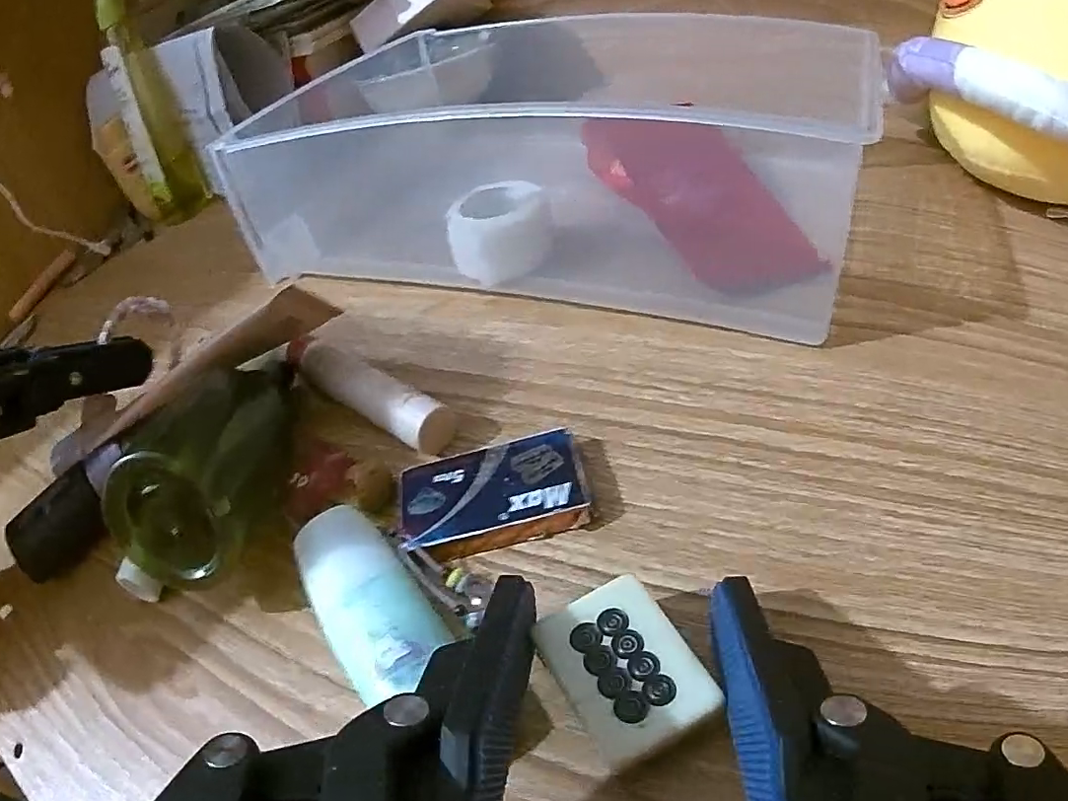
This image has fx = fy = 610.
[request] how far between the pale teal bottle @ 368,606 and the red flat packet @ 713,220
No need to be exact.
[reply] Approx. 0.13 metres
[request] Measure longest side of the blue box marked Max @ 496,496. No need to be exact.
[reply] Approx. 0.05 metres
